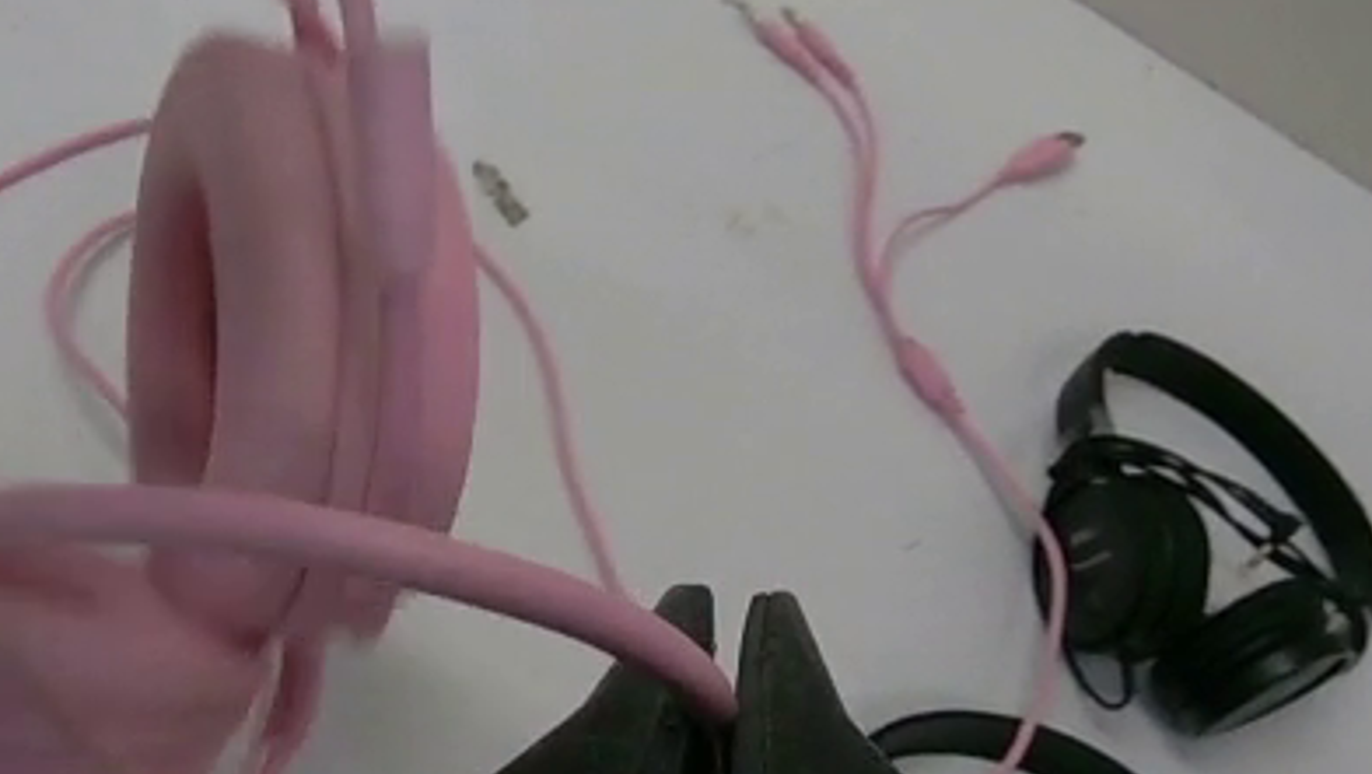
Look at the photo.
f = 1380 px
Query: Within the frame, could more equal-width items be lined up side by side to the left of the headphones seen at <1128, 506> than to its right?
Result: yes
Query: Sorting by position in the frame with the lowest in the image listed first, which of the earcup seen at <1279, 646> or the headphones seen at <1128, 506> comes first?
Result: the earcup
